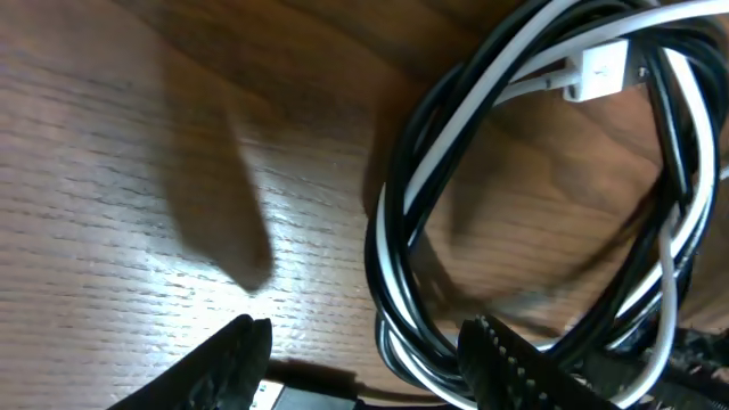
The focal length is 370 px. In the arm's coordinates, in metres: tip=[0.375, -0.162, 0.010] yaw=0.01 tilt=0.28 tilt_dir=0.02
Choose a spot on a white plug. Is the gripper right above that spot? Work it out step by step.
White plug: pixel (598, 64)
Where the gripper would land: (346, 289)
Gap right in the image ≈ 0.064 m
Gap up in the image ≈ 0.064 m
Image right, in the arm's axes = (cos(yaw), sin(yaw)) = (cos(0.01), sin(0.01)) = (1.000, 0.010)
Image up, in the arm's axes = (-sin(yaw), cos(yaw)) = (-0.010, 1.000)
Move = gap right × image right + gap up × image up = 0.064 × (1.000, 0.010) + 0.064 × (-0.010, 1.000) = (0.063, 0.065) m
Target = tip + move = (0.375, -0.162) + (0.063, 0.065) = (0.438, -0.097) m
Distance to move = √(0.063² + 0.065²) = 0.091 m
Lined up (within 0.02 m)? 0.091 ≥ 0.02, so no
